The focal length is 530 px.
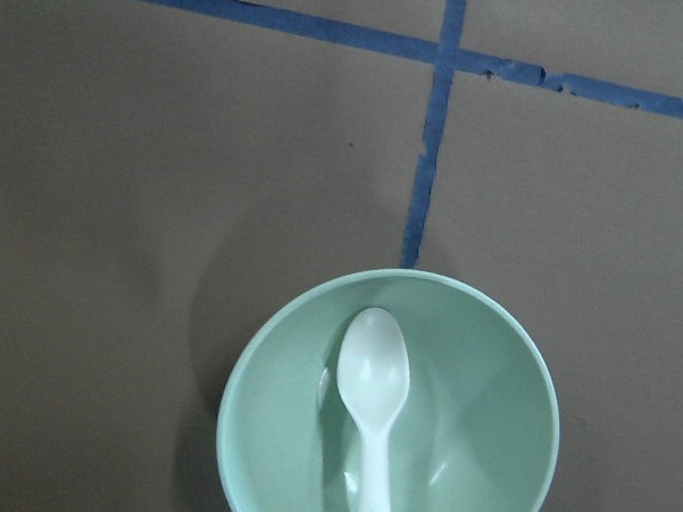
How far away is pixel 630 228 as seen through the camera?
10.38 inches

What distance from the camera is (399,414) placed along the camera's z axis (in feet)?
0.832

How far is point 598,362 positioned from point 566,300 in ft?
0.123

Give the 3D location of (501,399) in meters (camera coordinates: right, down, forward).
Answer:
(0.072, 0.064, 0.235)

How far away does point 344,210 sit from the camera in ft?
0.826

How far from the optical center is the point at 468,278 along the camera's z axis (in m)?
0.260

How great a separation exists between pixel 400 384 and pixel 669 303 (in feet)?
0.486

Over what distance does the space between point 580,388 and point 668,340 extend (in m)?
0.053

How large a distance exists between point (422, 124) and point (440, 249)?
0.198 feet

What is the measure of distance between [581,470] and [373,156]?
195 mm

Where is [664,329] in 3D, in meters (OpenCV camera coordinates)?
(0.167, 0.038, 0.270)

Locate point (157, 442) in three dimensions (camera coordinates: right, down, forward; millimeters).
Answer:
(-88, 89, 254)

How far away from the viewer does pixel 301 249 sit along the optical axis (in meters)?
0.251

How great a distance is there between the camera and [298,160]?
24.8 cm

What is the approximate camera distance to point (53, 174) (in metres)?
0.240

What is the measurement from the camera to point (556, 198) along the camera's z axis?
25.9 centimetres

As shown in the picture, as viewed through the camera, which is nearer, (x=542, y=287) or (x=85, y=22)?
(x=85, y=22)

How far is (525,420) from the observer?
0.750 ft

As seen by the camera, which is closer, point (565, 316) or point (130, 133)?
point (130, 133)

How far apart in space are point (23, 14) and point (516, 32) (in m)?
0.223

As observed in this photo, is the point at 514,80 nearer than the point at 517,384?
No
